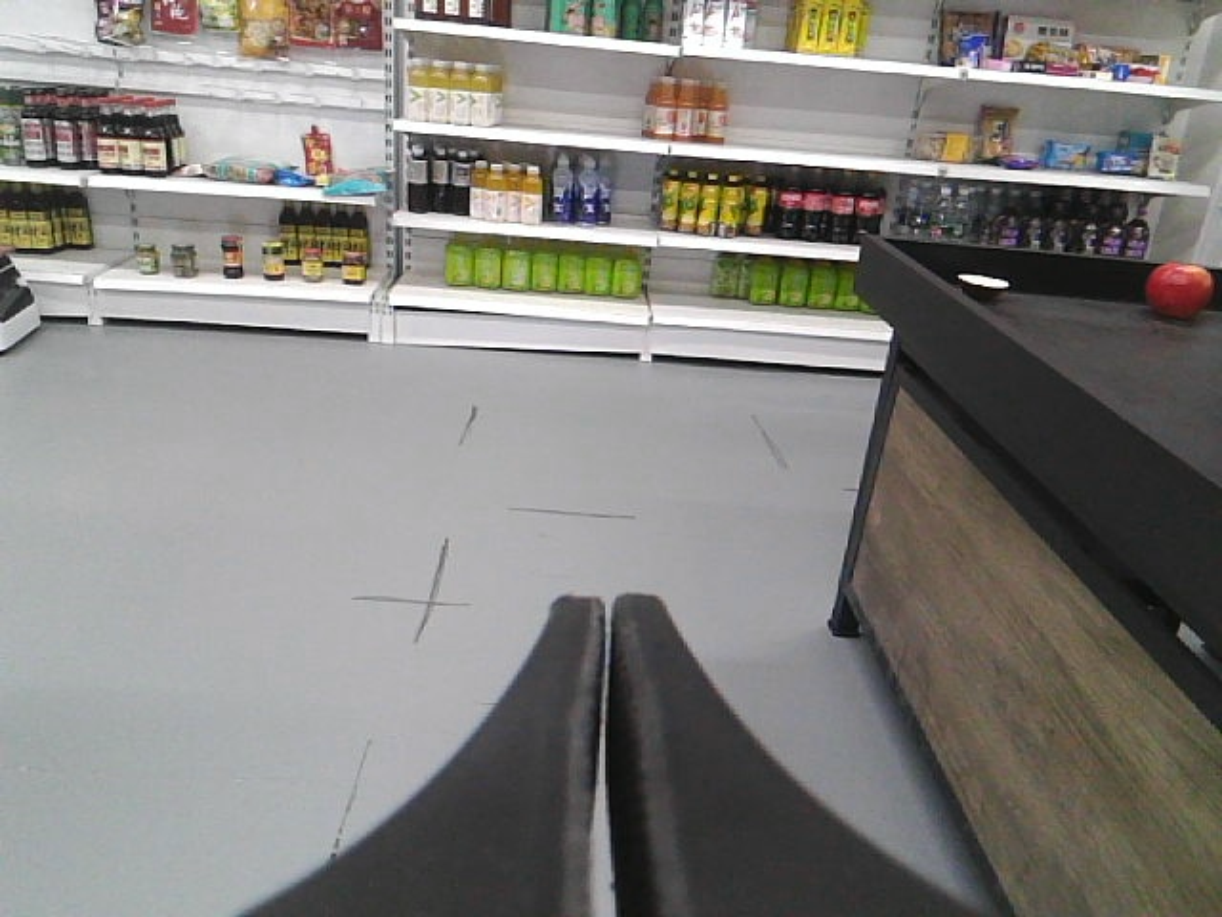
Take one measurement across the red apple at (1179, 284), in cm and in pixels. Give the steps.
Physical span ~ 9.0 cm
Edges: (1179, 264), (1179, 318)
Span in pixels = 318 - 264 = 54 px
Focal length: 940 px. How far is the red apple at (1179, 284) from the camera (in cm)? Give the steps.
Distance = focal length * physical span / span in pixels = 940 * 9.0 / 54 = 156.7 cm
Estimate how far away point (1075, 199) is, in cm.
340.4
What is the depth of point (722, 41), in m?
3.057
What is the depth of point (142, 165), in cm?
313.8
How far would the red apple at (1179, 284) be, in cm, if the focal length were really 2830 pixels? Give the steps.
Distance = focal length * physical span / span in pixels = 2830 * 9.0 / 54 = 471.7 cm
